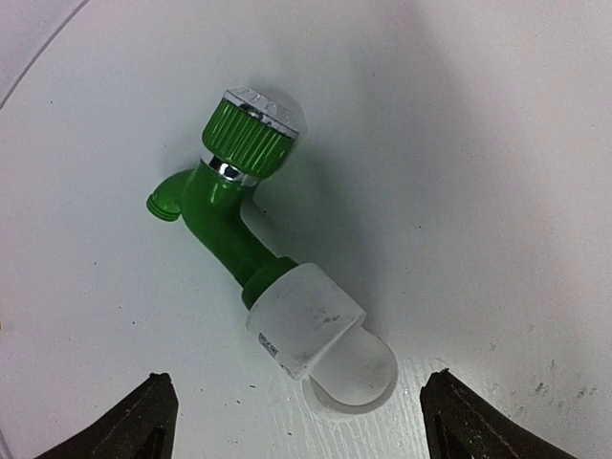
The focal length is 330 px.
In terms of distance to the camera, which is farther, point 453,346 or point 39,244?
point 39,244

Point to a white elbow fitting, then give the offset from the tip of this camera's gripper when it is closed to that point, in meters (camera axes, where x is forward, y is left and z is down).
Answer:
(320, 338), offset (0.013, -0.005, -0.015)

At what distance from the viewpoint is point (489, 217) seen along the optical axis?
127 millimetres

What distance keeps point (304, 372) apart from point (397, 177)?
0.298ft

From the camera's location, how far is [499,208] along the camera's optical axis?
0.413 ft

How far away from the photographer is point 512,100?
0.12m

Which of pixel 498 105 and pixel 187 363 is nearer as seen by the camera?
pixel 498 105

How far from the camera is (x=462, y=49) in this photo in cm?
12.9

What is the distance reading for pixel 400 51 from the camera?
5.49 inches

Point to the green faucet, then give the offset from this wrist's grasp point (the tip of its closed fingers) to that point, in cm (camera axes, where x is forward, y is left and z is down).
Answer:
[225,186], offset (4.5, 3.4, -7.0)

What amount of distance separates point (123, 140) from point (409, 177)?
0.611 ft

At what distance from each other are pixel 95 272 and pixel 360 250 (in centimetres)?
19.3

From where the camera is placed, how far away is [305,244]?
157 mm

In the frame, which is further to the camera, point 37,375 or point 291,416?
point 37,375

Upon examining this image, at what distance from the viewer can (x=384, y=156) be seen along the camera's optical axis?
0.14 m

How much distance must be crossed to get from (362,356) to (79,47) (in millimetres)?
345

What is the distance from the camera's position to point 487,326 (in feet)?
0.42

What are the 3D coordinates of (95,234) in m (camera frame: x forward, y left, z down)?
(0.213, 0.151, 0.003)

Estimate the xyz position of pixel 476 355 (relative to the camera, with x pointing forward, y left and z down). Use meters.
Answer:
(0.128, -0.081, 0.057)
